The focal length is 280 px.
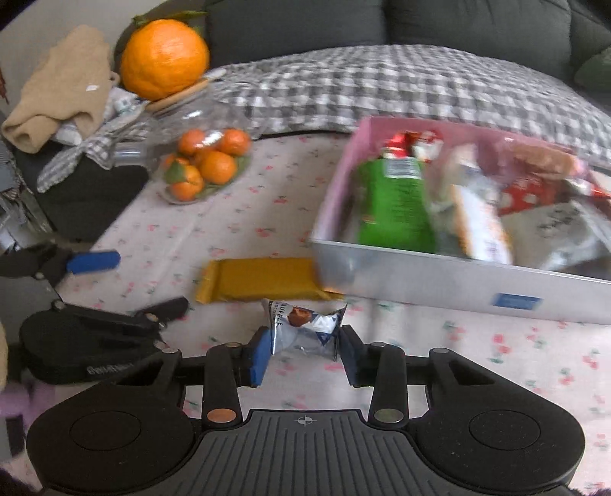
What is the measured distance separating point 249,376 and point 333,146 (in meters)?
0.286

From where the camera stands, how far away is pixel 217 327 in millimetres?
188

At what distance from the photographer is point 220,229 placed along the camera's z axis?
0.856 feet

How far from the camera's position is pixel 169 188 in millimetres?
294

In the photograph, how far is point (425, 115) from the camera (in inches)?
10.81

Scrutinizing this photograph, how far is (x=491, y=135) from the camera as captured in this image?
8.84 inches

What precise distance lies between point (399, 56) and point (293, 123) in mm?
318

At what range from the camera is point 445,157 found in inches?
8.49

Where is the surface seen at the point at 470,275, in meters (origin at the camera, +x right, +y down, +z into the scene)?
(0.086, 0.006, 0.131)

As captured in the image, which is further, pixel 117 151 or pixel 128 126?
pixel 128 126

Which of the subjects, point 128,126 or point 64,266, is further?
point 128,126

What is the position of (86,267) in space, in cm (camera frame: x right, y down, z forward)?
(-18.1, 0.3, 18.4)

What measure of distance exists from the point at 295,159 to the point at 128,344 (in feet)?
0.858

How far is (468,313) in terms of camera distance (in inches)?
6.01

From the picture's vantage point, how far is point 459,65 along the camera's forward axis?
1.157 ft

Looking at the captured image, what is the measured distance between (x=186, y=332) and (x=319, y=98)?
30.1 cm

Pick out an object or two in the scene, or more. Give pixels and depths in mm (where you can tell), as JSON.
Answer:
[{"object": "gold-wrapped bar", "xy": [264, 281], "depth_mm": 193}, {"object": "beige garment", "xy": [61, 84]}, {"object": "open pink-and-white box", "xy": [458, 279], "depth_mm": 137}, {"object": "small silver-and-blue truffle packet", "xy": [302, 328], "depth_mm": 134}]

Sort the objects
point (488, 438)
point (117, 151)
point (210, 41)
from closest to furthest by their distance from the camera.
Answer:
point (488, 438)
point (117, 151)
point (210, 41)
